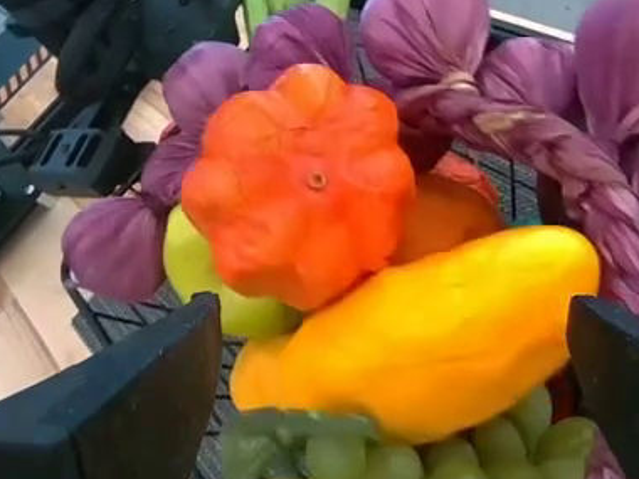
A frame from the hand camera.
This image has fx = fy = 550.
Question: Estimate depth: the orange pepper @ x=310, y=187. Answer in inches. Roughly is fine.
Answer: about 6 inches

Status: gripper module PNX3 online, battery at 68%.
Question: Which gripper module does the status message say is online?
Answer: PNX3

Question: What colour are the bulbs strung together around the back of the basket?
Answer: The bulbs are purple.

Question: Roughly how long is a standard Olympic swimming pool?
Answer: An Olympic swimming pool is 50 metres long.

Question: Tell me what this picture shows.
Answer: A close-up of a dark wire basket filled with colourful fruit and vegetables, including an orange lobed one, a long yellow one, purple bulbs and green grape-like pieces, with dark gripper fingers at the edges.

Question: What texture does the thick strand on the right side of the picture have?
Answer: It has a braided, plaited texture.

